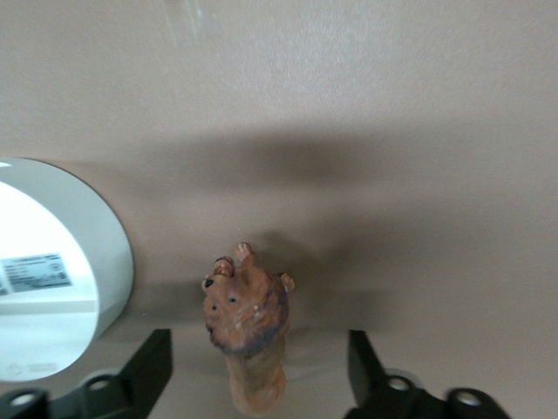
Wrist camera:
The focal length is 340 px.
* **farther from lens, the white round-based stand at <53, 262> or the lion statue at <249, 336>:** the white round-based stand
* **viewer distance to the spot at <298, 121>:** 0.169 m
* **the spot at <486, 268> vs the spot at <371, 355> closest:** the spot at <371, 355>
* **the spot at <138, 250> depth (from camera):** 0.195 m
